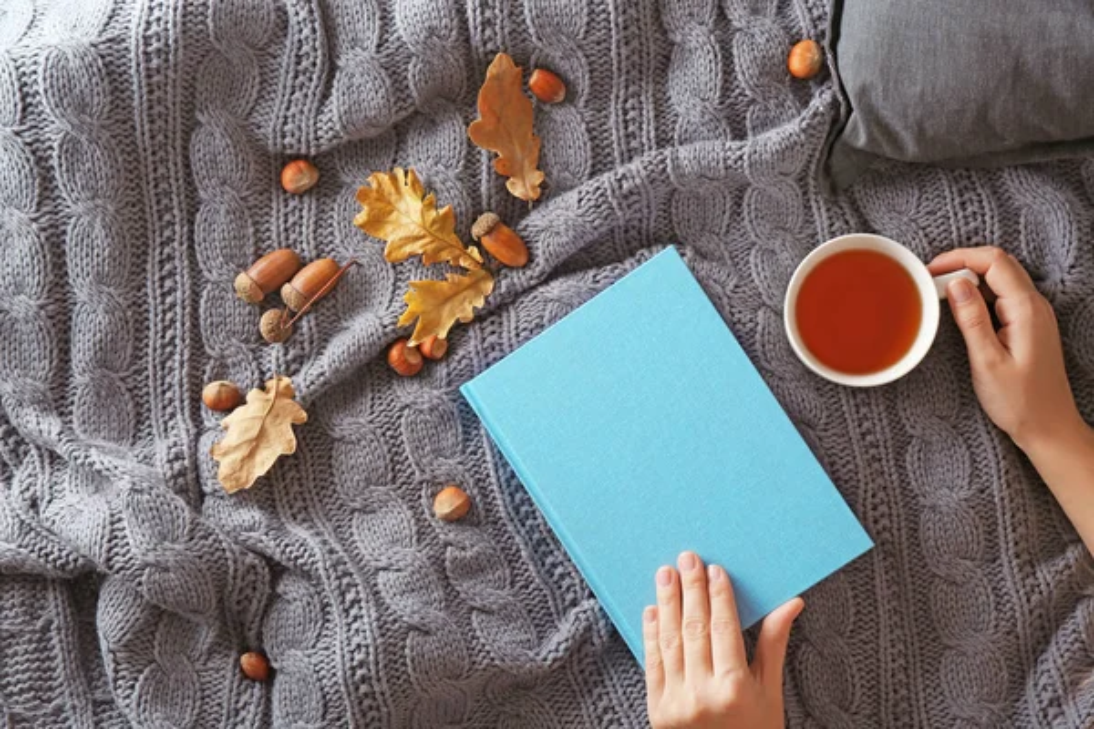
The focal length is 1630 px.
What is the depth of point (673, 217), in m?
1.001
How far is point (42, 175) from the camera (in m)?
0.967
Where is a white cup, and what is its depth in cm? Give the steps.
Location: (925, 297)
Edges: (786, 328), (978, 279)
Apparent span = √((978 - 786)² + (328 - 279)²) = 198 px
Real span ≈ 11.8 cm
Depth = focal length × real span / apparent span = 1630 × 11.8 / 198 = 97.1 cm
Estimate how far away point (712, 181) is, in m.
0.993
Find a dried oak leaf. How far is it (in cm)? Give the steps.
Location: (509, 128)
Edges: (495, 57), (524, 199)
Apparent span = √((524 - 495)² + (199 - 57)²) = 145 px
Real span ≈ 8.8 cm
Depth = focal length × real span / apparent span = 1630 × 8.8 / 145 = 98.9 cm
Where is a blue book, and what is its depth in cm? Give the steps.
Location: (662, 449)
Edges: (538, 336), (812, 584)
Apparent span = √((812 - 538)² + (584 - 336)²) = 370 px
Real span ≈ 21.9 cm
Depth = focal length × real span / apparent span = 1630 × 21.9 / 370 = 96.5 cm
